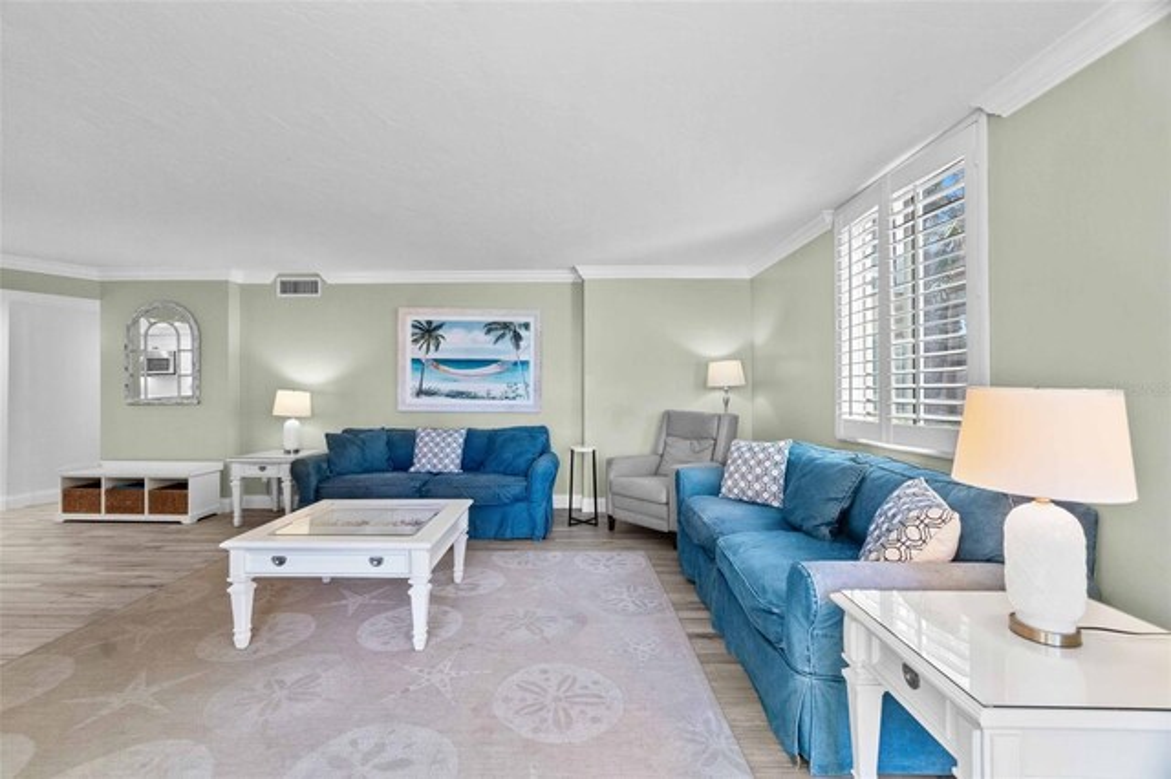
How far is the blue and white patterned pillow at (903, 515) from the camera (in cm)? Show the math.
Edge pixels: (866, 531), (961, 531)
True size ≈ 32.5 cm
Size in the image = 961 - 866 = 95 px
Focal length ≈ 510 px
Depth = focal length * true size / size in the image = 510 * 32.5 / 95 = 174.5 cm
